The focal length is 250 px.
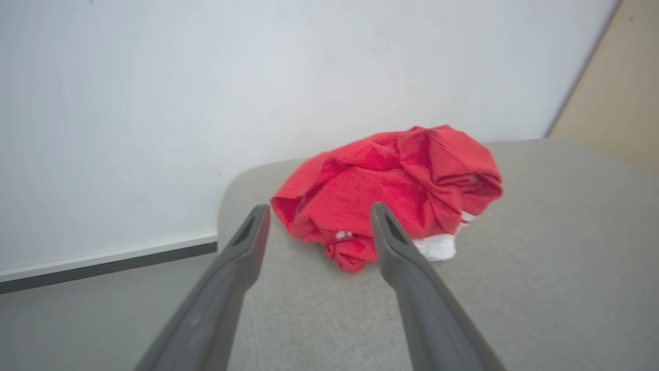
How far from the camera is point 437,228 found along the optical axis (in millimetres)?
240

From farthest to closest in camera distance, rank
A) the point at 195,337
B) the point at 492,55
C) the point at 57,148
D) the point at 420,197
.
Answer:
the point at 492,55
the point at 57,148
the point at 420,197
the point at 195,337

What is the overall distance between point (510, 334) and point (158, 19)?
63.2 centimetres

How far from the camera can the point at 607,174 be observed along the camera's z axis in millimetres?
507

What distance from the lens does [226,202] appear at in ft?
1.38

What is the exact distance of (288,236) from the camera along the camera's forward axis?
0.33 meters

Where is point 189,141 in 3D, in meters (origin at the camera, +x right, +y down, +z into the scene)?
(-0.289, -0.087, 0.518)

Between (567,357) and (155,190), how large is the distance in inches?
27.54

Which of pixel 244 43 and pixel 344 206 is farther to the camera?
pixel 244 43

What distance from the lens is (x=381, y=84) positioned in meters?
0.61

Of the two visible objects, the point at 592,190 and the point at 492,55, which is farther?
the point at 492,55

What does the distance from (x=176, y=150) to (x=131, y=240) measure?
263mm

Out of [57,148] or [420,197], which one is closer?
[420,197]

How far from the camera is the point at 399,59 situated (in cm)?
59.5

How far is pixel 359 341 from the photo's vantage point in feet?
0.75

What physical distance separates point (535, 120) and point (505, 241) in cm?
88.3

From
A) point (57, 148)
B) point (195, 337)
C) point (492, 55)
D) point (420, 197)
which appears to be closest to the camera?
point (195, 337)

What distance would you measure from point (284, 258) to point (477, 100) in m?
0.76

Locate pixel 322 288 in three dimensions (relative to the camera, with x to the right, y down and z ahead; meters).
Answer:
(-0.008, 0.111, 0.268)

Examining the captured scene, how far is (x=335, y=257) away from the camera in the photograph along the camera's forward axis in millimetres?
265

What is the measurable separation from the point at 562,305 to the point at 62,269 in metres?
0.91

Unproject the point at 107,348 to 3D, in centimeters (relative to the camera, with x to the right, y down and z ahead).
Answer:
(-43.3, 32.1, 46.6)

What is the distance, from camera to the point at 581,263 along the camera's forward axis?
299mm
